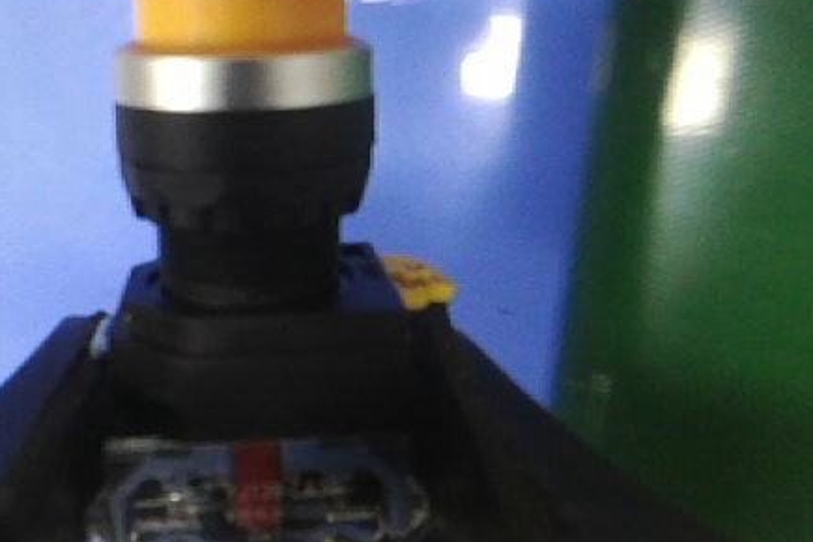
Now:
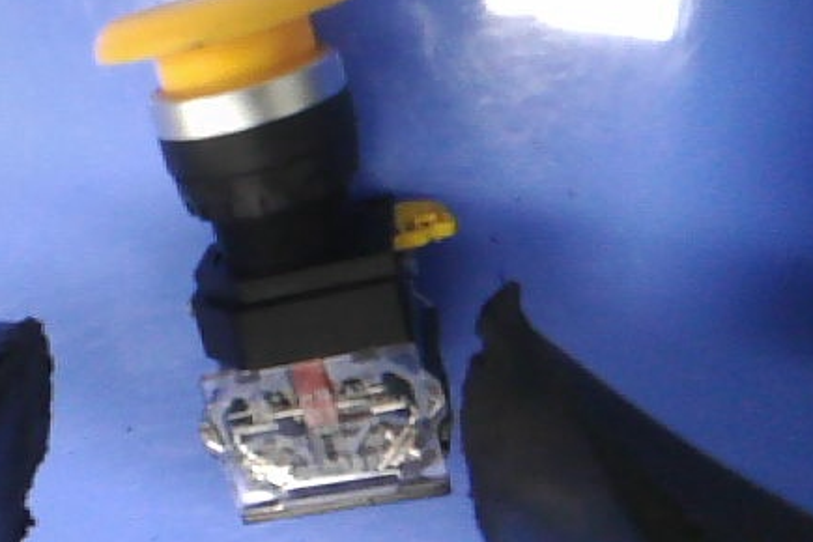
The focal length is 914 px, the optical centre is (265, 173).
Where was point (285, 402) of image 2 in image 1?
moved
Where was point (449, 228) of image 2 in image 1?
moved
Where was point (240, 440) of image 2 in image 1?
moved
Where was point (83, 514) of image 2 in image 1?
hidden
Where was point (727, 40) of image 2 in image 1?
[538, 33]
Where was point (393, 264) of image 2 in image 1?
moved
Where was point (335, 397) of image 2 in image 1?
moved
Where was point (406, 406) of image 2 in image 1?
moved
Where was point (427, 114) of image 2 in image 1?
hidden
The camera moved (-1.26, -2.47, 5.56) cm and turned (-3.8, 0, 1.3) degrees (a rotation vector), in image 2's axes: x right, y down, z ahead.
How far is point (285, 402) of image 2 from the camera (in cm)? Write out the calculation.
In image 1: it moved, so can't triangulate
Estimated depth ~ 13.9 cm
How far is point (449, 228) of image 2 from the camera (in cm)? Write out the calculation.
In image 1: it moved, so can't triangulate
Estimated depth ~ 14.4 cm
